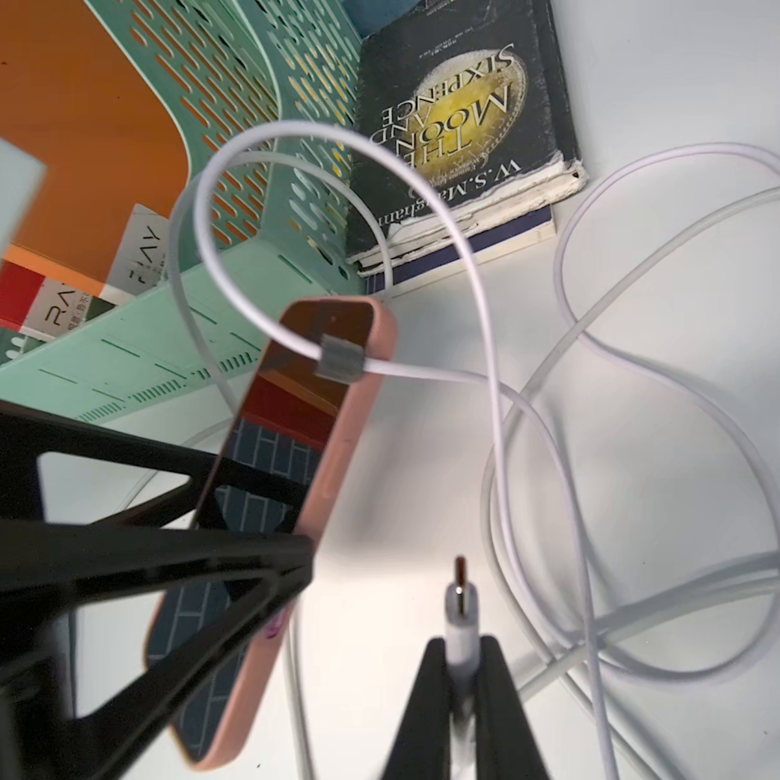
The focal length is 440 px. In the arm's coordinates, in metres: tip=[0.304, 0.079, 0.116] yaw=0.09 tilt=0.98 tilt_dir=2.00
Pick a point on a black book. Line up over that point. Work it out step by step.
Black book: pixel (465, 104)
Going straight down, the gripper lands at: (564, 642)
Gap right in the image ≈ -0.029 m
Gap up in the image ≈ 0.294 m
Image right, in the arm's axes = (cos(yaw), sin(yaw)) = (cos(0.09), sin(0.09)) = (0.996, 0.090)
Image up, in the arm's axes = (-sin(yaw), cos(yaw)) = (-0.090, 0.996)
Move = gap right * image right + gap up * image up = -0.029 * (0.996, 0.090) + 0.294 * (-0.090, 0.996) = (-0.055, 0.290) m
New position = tip + move = (0.304, 0.079) + (-0.055, 0.290) = (0.249, 0.369) m
Length of the move = sqrt((-0.055)^2 + 0.290^2) = 0.295 m
Lined up to begin with (within 0.02 m)? 0.295 >= 0.02, so no
